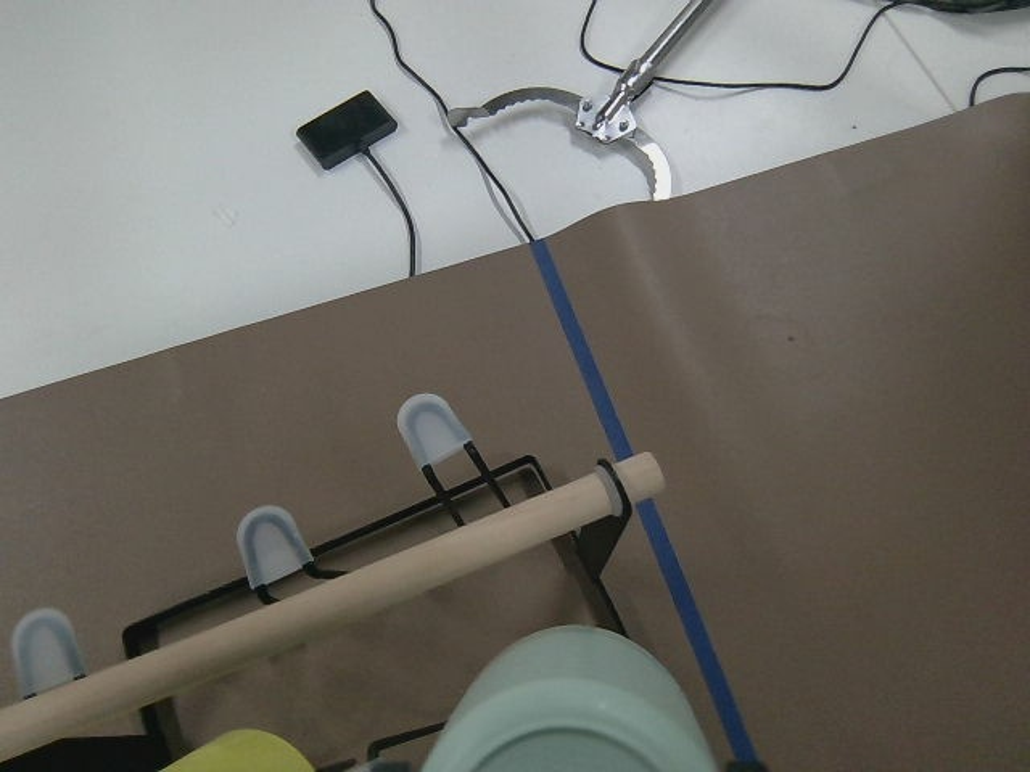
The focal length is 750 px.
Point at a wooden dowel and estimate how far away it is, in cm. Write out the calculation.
Pixel: (263, 634)
Edges: (292, 596), (309, 638)
Span in the image = √((309 - 292)² + (638 - 596)²) = 45 px
Actual span ≈ 1.3 cm
Distance = focal length · actual span / span in the image = 750 · 1.3 / 45 = 21.7 cm
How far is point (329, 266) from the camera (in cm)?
58.8
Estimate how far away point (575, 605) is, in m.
0.385
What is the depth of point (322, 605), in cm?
21.3
